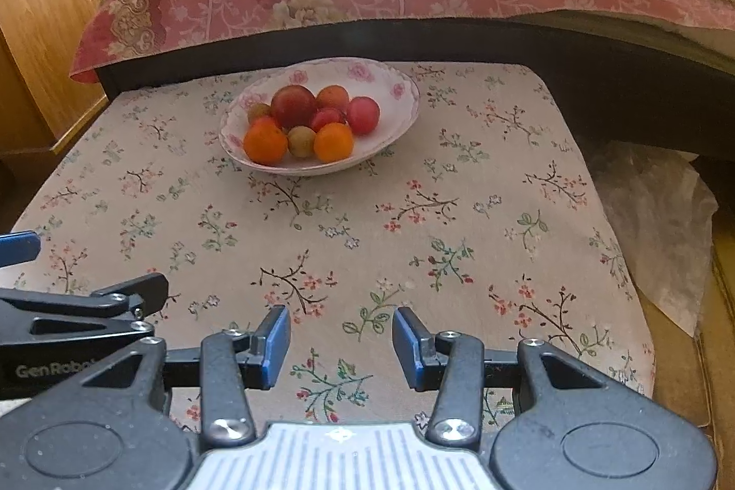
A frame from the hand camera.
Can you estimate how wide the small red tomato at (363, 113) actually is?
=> That'd be about 29 mm.
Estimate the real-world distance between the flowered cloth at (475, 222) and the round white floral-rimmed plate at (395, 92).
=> Around 161 mm.
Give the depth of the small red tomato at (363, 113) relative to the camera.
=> Its depth is about 325 mm.
